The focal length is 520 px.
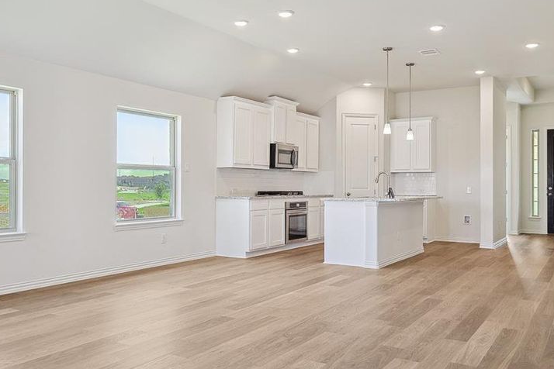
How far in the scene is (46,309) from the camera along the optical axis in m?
4.24

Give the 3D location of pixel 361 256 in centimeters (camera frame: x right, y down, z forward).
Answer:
(106, 90, 655)

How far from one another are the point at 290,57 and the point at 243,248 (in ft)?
9.10

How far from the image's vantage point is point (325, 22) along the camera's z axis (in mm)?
5696

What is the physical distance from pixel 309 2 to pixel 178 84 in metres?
2.32

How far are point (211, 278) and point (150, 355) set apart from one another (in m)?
2.57

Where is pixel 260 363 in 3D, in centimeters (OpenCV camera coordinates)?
(-10, 104, 301)

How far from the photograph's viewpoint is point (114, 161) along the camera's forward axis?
5.95m

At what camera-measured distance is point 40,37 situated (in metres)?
4.79

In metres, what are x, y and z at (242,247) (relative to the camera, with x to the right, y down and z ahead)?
(-0.49, 0.90, 7.32)

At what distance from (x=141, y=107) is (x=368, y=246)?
3296 millimetres

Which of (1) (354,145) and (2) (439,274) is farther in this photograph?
(1) (354,145)

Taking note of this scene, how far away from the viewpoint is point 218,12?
532cm

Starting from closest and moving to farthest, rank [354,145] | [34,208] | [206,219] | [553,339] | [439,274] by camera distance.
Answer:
[553,339] < [34,208] < [439,274] < [206,219] < [354,145]

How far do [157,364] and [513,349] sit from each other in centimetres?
222

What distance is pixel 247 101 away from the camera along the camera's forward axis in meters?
7.65

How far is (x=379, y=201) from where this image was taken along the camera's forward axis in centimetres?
642

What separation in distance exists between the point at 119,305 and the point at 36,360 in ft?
4.63

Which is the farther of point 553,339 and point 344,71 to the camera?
point 344,71

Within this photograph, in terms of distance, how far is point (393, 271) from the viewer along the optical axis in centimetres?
623

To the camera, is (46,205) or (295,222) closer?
(46,205)

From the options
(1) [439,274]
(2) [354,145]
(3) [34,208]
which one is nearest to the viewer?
(3) [34,208]

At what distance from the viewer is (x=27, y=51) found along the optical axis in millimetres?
4882
